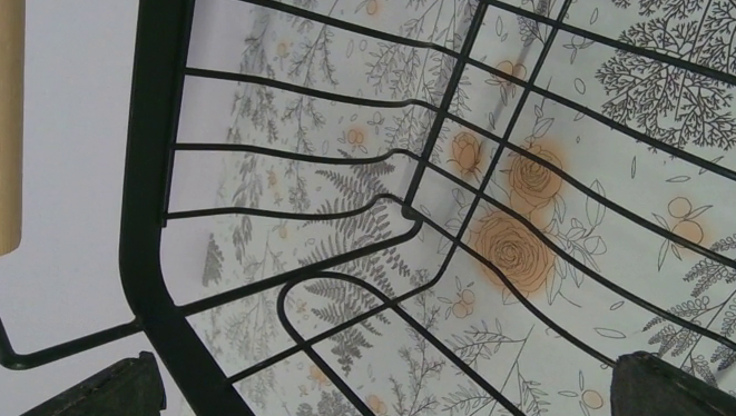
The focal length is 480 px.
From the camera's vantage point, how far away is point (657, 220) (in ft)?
0.642

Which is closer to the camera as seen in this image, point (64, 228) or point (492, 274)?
point (492, 274)

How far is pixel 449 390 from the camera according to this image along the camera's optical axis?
0.281 meters

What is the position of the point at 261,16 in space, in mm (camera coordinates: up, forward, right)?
(143, 358, -79)

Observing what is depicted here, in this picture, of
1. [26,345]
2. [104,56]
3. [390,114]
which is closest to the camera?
[390,114]

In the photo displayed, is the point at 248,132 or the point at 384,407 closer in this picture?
the point at 384,407

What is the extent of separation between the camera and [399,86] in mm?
278

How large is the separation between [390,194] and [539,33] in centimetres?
12.2

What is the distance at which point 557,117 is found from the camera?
21.8 cm

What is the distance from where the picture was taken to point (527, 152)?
0.230m

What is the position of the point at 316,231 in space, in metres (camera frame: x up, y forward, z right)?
(-0.017, 0.344, -0.036)

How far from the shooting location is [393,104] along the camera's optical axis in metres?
0.283

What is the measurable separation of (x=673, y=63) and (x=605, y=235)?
74 mm

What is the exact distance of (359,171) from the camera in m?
0.309

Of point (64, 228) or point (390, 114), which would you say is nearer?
point (390, 114)

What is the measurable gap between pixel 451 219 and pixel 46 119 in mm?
261

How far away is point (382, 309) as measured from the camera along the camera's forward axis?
0.305 meters

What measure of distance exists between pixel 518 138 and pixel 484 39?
5.3 centimetres

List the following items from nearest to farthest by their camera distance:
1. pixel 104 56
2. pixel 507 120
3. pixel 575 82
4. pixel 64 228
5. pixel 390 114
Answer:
pixel 575 82 → pixel 507 120 → pixel 390 114 → pixel 104 56 → pixel 64 228

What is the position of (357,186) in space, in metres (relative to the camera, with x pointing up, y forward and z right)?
(0.014, 0.311, -0.006)

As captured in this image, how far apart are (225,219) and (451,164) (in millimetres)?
241

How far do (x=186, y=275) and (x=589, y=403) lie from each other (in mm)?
360

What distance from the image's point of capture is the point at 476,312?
0.856 feet
